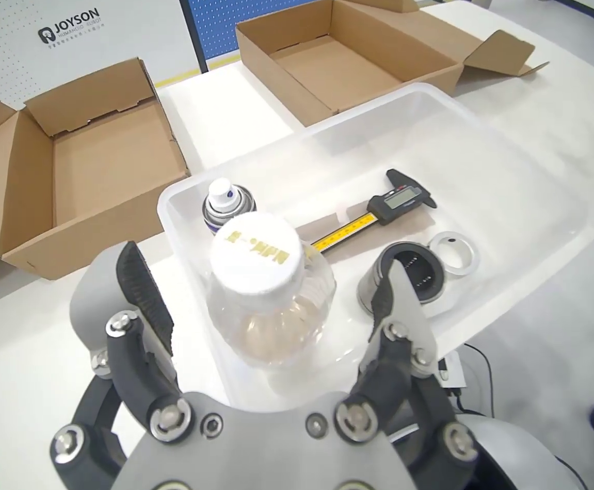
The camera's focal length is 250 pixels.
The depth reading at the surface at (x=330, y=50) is 49.7 cm.
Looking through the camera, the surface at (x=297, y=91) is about 35.2 cm away.
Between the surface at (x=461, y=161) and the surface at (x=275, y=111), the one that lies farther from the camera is the surface at (x=275, y=111).
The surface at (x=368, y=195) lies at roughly 32.0 cm from the camera.
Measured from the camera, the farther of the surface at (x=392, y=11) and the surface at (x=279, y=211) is the surface at (x=392, y=11).
